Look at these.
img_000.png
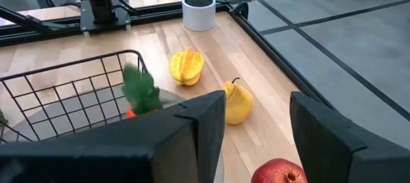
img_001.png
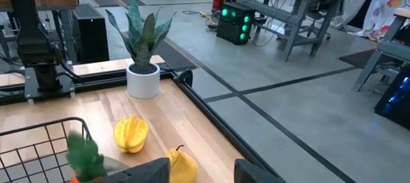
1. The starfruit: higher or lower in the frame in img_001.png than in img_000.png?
lower
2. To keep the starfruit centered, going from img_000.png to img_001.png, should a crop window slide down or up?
down
